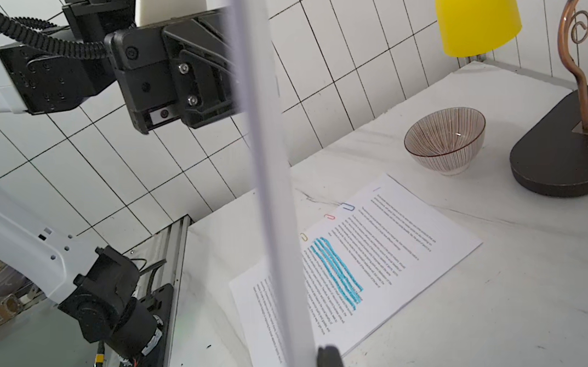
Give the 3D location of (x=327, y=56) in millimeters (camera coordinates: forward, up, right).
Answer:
(754, 250, 72)

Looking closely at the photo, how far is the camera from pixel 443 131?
56.4 cm

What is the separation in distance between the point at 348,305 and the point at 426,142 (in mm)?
268

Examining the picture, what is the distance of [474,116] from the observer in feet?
1.715

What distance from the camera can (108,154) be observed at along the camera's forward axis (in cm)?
75.4

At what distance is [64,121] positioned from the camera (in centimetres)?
71.2

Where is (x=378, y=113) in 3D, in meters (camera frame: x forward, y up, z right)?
(0.830, 0.153, 0.196)

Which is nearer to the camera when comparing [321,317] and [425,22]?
[321,317]

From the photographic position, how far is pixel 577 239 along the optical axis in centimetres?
37.4

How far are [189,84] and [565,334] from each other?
0.367 meters

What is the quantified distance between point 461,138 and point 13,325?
93.6 cm

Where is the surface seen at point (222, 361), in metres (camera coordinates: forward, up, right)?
(0.485, -0.208, -0.088)

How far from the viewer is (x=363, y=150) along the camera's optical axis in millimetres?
694

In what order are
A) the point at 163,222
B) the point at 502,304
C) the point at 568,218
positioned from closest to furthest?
the point at 502,304, the point at 568,218, the point at 163,222

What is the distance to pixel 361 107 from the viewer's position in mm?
818

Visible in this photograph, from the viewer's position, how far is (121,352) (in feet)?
1.753

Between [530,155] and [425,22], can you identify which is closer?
[530,155]

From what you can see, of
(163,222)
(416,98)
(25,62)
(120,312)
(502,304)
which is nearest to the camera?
(25,62)

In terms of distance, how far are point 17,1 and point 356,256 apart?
0.662 metres

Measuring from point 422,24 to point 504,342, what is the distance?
0.631 m

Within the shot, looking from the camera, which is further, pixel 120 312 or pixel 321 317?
pixel 120 312

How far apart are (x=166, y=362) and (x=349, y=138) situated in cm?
48.6

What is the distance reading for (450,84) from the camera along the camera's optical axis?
731 millimetres
